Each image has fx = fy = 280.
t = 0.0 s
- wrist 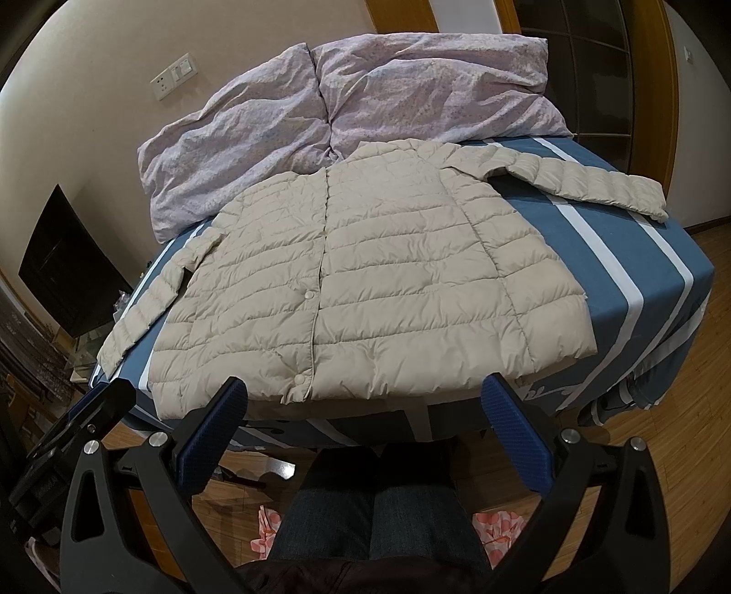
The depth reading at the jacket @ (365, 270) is 305 millimeters.
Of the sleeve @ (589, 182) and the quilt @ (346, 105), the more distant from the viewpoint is the quilt.
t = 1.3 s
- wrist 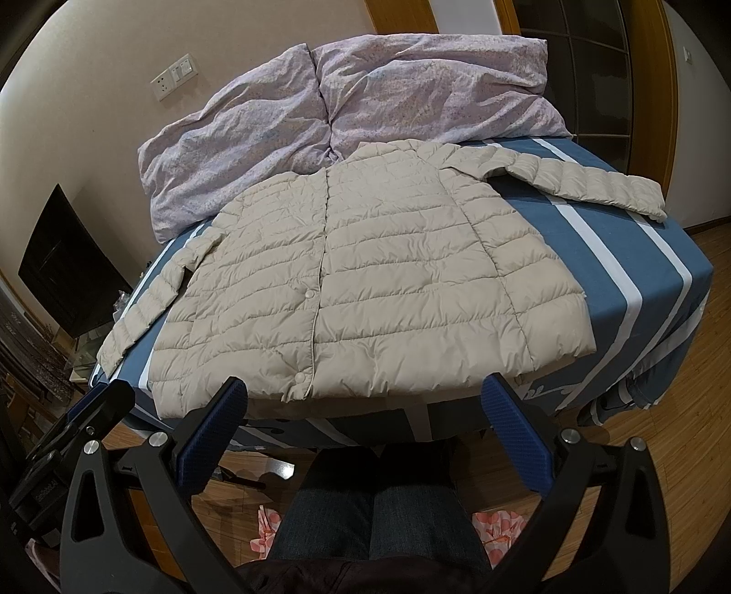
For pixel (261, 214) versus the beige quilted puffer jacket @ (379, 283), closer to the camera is the beige quilted puffer jacket @ (379, 283).
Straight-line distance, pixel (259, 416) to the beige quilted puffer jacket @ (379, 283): 186 millimeters.
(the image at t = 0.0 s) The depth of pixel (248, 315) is 302 millimeters.
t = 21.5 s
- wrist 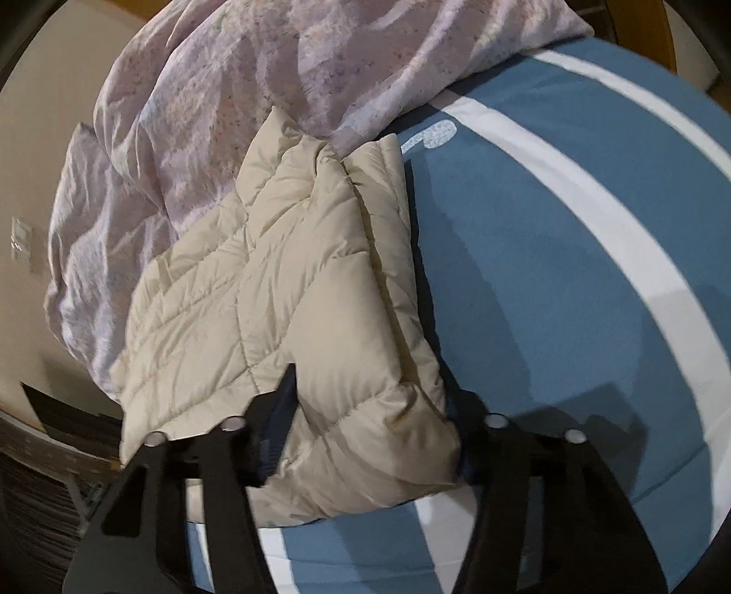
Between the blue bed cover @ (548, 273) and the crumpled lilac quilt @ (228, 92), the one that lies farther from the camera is the crumpled lilac quilt.
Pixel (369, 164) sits 164 millimeters from the camera.
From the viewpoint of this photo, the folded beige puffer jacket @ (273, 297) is 147 millimeters away.
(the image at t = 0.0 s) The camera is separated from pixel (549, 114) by 459 millimeters.
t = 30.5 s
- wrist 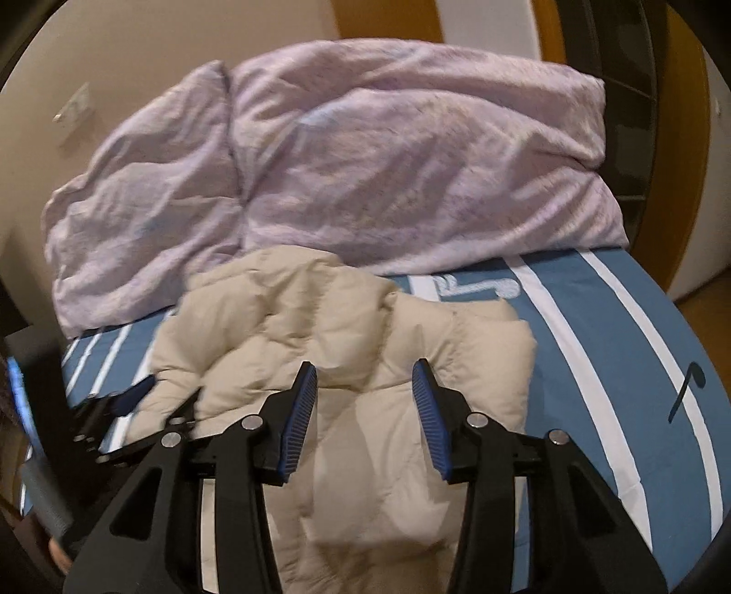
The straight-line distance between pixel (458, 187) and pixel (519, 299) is 140 millimeters.
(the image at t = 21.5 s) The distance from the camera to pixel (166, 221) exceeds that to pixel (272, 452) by 252 millimeters.
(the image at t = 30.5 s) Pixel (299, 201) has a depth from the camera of 318 millimeters.
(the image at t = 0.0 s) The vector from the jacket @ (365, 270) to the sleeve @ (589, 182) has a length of 388 millimeters.
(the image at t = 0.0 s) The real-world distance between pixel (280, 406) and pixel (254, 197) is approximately 490 millimeters.
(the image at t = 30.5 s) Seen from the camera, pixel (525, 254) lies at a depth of 334 millimeters.
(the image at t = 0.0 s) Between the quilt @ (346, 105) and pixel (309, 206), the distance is 310 millimeters.
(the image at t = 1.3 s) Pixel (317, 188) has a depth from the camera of 514 millimeters.
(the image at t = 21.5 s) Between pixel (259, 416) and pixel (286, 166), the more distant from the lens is pixel (286, 166).
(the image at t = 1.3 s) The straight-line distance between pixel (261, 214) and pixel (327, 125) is 306 millimeters.
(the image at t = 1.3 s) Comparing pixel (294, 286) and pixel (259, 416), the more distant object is pixel (294, 286).
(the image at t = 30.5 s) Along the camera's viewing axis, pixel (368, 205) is 308 millimeters out.
